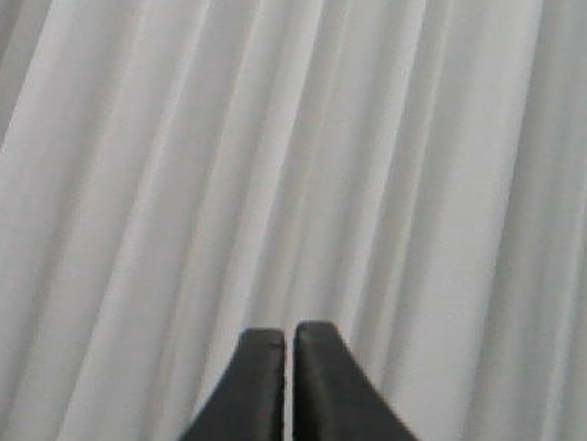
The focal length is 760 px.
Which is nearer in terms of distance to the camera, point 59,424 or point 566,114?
point 59,424

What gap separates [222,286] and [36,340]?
20.4cm

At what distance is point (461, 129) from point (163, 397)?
0.475 meters

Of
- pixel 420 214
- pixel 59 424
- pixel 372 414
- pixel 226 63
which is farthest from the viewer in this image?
pixel 420 214

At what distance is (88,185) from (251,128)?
195 mm

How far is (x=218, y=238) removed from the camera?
864mm

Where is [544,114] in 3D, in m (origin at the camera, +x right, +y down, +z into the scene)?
(0.321, -0.136, 0.973)

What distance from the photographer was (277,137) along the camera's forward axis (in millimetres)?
867

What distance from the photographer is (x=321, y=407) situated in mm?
90

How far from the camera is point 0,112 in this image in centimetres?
82.0

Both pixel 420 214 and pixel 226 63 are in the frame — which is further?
pixel 420 214

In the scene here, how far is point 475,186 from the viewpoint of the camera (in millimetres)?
931

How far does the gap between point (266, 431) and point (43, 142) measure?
793mm

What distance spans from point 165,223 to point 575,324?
1.700ft

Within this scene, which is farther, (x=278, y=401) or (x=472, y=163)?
(x=472, y=163)

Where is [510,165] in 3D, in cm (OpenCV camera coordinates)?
(26.6, -6.8, 93.6)

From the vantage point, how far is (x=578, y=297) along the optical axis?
3.142 feet

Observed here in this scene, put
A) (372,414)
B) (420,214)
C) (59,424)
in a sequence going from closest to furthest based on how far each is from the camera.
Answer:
1. (372,414)
2. (59,424)
3. (420,214)

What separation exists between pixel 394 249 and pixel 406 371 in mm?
141

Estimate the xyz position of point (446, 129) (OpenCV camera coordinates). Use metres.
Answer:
(0.189, -0.112, 0.939)

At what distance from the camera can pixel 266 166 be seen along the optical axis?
862 millimetres

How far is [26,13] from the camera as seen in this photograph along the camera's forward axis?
0.831 meters

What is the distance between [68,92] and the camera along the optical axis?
2.752 ft
